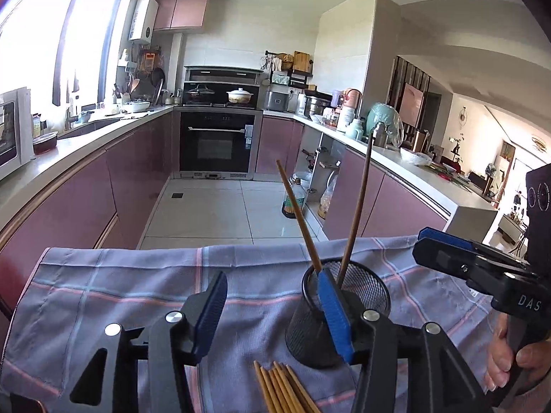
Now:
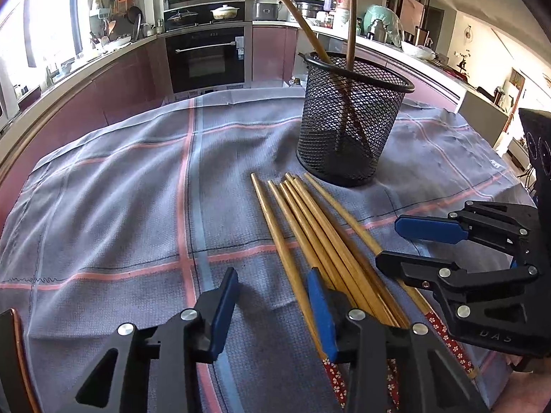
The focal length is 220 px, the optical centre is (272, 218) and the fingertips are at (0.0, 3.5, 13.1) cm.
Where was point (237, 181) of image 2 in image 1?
[237, 365]
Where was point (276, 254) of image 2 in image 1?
out of view
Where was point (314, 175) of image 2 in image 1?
[296, 360]
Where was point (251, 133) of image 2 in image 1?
[249, 312]
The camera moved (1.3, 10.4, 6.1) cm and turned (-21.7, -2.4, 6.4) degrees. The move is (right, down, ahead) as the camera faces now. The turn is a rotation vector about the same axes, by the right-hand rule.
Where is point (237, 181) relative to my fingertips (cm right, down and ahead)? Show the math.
Match in image 1: (237, 365)
Lens distortion: too large to triangulate
Depth by eye ≈ 17.2 cm
Right of the camera = (x − centre x) × depth ÷ focal length = (237 − 272) × 17.2 ÷ 220 = -2.7 cm
Down from the camera = (y − centre y) × depth ÷ focal length = (181 − 218) × 17.2 ÷ 220 = -2.9 cm
From the fingertips = (right, down, depth) − fingertips = (-2.7, -2.9, 17.2) − (0.0, 3.5, 13.1) = (-2.7, -6.4, 4.1) cm
If I closed now, would that point be between the fingertips? no
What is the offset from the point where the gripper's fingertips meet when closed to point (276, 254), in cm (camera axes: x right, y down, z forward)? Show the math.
Match in image 1: out of view, so can't triangulate
Depth by eye ≈ 13.6 cm
Right of the camera = (x − centre x) × depth ÷ focal length = (276 − 272) × 13.6 ÷ 220 = 0.2 cm
Down from the camera = (y − centre y) × depth ÷ focal length = (254 − 218) × 13.6 ÷ 220 = 2.2 cm
From the fingertips = (right, down, depth) − fingertips = (0.2, 2.2, 13.6) − (0.0, 3.5, 13.1) = (0.2, -1.3, 0.5) cm
If I closed now, would that point be between the fingertips? maybe
